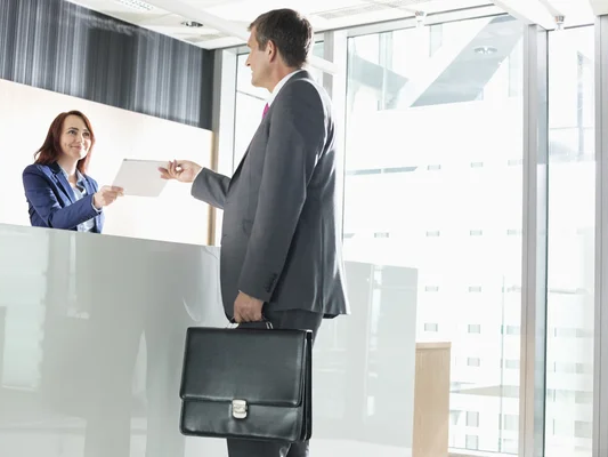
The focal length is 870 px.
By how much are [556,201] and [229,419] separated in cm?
345

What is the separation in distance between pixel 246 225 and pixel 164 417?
23.5 inches

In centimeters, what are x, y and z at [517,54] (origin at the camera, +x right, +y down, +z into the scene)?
(127, -104, 519)

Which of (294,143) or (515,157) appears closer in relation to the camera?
(294,143)

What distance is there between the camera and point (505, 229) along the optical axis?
5.12 m

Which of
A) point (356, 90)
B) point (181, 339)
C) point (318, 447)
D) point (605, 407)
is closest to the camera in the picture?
point (181, 339)

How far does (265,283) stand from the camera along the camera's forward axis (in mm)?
2032

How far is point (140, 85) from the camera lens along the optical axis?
5.86 m

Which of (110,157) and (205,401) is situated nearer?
(205,401)

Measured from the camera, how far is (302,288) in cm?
210

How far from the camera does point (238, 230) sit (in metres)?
2.16

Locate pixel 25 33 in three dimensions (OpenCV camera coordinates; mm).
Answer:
(-1637, -1144, 5079)

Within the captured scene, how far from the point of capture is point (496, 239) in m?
5.15

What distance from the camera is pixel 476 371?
16.8 feet

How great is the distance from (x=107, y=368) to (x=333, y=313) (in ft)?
1.90

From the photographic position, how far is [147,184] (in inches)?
110

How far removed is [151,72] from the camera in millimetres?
5943

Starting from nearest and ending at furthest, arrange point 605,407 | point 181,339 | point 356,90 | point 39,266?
point 39,266 → point 181,339 → point 605,407 → point 356,90

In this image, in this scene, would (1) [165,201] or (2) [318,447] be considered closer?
(2) [318,447]

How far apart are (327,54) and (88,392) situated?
4081 millimetres

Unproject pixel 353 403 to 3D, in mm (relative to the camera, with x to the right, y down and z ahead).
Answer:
(177, 633, 3138)

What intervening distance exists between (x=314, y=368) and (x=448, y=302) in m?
2.47

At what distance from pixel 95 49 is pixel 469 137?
2436mm
